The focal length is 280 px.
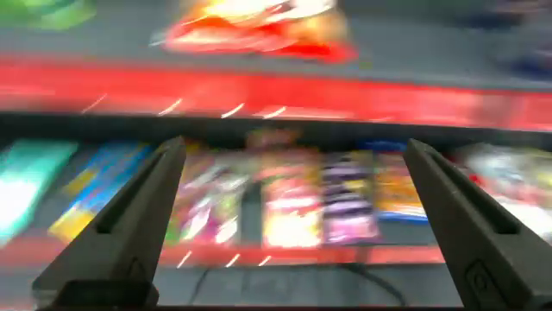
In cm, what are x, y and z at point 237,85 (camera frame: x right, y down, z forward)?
(-3.5, -7.2, 26.8)

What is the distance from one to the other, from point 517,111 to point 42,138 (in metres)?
0.89

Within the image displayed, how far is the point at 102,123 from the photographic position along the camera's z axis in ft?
2.21

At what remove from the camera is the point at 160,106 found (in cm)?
27.3

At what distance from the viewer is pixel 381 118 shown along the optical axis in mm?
290

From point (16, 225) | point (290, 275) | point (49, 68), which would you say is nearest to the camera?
point (49, 68)

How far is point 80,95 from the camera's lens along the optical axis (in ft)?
0.88

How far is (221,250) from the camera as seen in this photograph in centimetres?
57.4

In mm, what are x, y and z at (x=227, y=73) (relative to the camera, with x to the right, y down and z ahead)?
(-44, -81, 263)

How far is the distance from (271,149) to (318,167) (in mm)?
127

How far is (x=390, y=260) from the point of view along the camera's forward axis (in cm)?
62.8

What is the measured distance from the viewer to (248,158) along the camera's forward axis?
2.325 feet

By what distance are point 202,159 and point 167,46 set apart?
17.06 inches

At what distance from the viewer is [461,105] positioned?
292 mm

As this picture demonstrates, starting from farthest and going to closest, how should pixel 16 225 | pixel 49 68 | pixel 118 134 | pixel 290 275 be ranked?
pixel 290 275
pixel 118 134
pixel 16 225
pixel 49 68

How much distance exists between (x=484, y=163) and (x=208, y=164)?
27.34 inches

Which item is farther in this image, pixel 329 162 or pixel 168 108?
pixel 329 162

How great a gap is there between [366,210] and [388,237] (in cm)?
7.3

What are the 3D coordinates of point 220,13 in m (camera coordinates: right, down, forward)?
(-0.053, -0.142, 0.272)

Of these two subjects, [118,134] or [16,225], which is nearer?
[16,225]

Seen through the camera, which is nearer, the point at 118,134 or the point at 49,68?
the point at 49,68

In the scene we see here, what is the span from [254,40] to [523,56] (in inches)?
11.82

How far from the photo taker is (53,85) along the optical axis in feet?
0.86
